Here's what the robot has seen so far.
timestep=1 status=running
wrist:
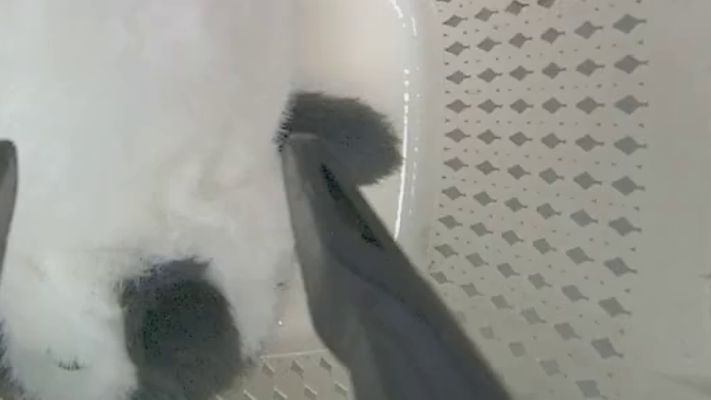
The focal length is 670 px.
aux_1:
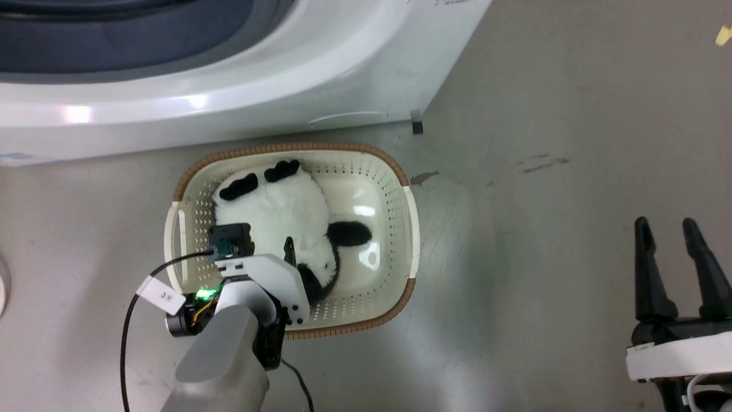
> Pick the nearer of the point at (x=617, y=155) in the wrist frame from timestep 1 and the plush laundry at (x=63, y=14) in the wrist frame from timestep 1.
plush laundry at (x=63, y=14) in the wrist frame from timestep 1
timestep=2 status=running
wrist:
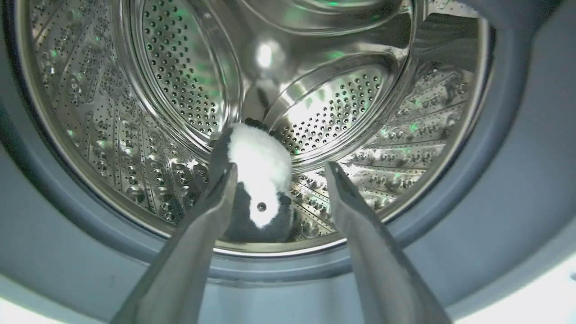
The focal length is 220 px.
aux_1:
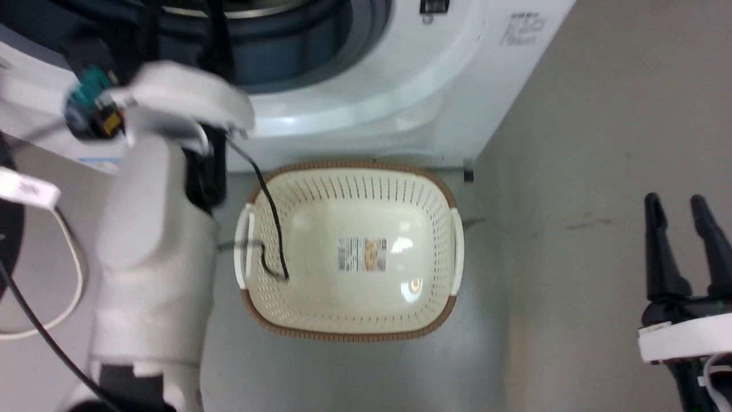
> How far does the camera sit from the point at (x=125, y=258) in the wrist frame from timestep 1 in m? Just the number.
0.184
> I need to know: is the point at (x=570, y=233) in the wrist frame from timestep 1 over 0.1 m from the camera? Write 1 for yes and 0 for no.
1
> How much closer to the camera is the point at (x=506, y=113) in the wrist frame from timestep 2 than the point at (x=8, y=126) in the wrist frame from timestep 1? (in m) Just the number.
0.043
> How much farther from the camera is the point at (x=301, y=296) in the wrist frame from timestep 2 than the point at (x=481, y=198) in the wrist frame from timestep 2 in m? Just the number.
0.071
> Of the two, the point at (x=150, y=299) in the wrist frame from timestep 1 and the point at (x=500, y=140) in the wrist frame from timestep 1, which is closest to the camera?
point at (x=150, y=299) in the wrist frame from timestep 1
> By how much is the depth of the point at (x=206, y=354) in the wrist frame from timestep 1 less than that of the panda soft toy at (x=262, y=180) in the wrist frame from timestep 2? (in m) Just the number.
0.129
